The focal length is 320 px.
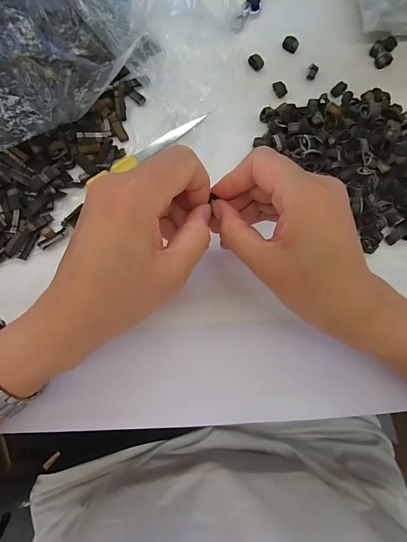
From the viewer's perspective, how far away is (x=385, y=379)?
0.288m

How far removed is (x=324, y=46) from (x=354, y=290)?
317 millimetres

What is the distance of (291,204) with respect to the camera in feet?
0.636

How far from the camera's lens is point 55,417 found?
0.273m

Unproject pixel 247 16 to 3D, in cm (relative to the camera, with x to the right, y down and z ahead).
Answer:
(5.2, -29.8, 37.7)

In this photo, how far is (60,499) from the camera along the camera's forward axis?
385 mm

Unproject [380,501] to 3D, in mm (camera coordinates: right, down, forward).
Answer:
(206, 270, 376)

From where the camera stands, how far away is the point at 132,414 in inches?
12.03

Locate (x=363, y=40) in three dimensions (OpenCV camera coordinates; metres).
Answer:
(0.184, -0.265, 0.369)

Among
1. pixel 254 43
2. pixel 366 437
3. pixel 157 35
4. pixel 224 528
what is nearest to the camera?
pixel 224 528

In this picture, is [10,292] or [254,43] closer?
[10,292]

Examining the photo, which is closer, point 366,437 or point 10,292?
point 10,292

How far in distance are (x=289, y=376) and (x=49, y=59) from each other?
1.192ft

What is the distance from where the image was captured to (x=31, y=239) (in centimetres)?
29.5

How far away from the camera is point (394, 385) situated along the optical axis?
0.283 meters

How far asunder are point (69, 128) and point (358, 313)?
30.5 cm

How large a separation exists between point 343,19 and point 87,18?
0.291 metres

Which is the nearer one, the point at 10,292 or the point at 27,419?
the point at 27,419

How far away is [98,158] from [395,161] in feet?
0.945

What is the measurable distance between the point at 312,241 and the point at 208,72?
0.793 ft

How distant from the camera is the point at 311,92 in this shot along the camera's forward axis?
350 mm

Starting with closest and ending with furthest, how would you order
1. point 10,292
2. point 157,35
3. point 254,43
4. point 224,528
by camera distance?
point 224,528
point 10,292
point 157,35
point 254,43

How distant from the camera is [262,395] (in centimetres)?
31.7
